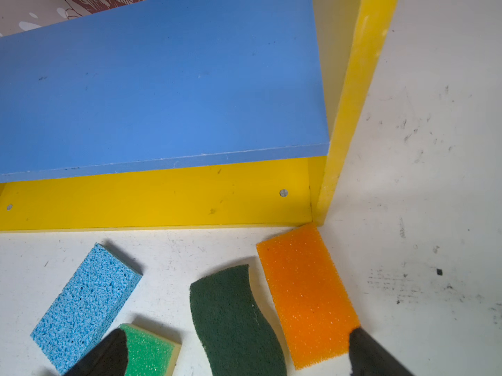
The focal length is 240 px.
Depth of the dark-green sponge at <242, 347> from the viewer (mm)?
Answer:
Along the camera's viewing axis, the dark-green sponge at <242, 347> is 216 mm out.
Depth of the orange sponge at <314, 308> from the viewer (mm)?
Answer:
Along the camera's viewing axis, the orange sponge at <314, 308> is 221 mm out.
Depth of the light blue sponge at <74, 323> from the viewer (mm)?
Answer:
Along the camera's viewing axis, the light blue sponge at <74, 323> is 270 mm out.
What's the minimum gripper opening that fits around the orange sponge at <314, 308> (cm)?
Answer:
The orange sponge at <314, 308> is approximately 6.7 cm in width.
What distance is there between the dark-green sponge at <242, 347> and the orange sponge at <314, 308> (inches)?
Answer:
As the crow flies, the dark-green sponge at <242, 347> to the orange sponge at <314, 308> is 2.9 in.
